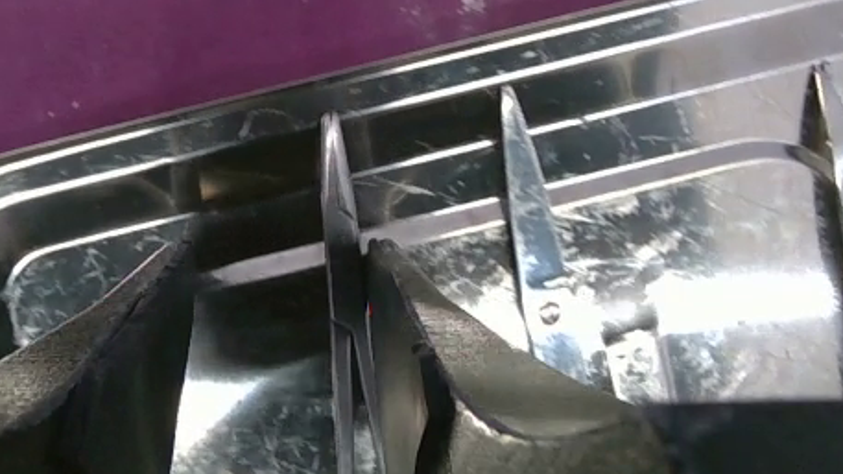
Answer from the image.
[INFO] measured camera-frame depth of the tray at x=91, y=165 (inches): 5.9
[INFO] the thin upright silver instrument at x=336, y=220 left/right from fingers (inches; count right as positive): 0.4
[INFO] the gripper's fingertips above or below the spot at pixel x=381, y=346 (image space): above
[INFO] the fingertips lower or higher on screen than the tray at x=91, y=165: lower
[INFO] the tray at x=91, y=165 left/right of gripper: left
